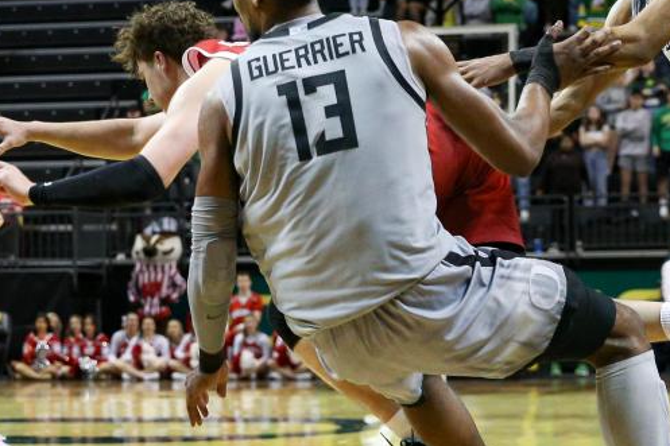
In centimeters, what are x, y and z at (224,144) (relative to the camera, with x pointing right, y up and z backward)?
(-28, 20, -381)

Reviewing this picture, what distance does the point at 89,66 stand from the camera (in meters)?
24.2

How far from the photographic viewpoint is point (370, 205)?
12.1 ft

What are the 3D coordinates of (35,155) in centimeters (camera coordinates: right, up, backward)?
(-431, 97, -2208)

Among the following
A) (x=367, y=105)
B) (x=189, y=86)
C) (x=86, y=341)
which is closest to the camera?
(x=367, y=105)

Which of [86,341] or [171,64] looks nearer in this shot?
[171,64]

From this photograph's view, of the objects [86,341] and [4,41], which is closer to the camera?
[86,341]

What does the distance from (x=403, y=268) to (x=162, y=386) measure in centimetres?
1309

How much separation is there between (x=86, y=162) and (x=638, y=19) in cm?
1742

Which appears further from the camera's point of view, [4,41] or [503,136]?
[4,41]

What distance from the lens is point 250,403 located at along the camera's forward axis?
42.0 feet

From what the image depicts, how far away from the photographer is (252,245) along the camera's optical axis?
4.01 m

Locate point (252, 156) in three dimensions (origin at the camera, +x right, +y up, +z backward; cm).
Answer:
(-20, 16, -378)

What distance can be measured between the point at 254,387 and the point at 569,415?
5.70 m

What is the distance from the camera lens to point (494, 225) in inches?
200

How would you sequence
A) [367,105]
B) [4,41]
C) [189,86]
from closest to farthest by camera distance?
[367,105] → [189,86] → [4,41]

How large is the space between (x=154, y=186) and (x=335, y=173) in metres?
0.93

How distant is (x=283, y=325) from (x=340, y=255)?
0.60m

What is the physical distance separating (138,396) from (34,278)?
5.71 meters

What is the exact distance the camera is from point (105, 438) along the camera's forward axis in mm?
9311

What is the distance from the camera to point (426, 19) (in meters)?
20.7

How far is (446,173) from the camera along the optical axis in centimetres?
502

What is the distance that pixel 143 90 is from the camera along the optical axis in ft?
73.9
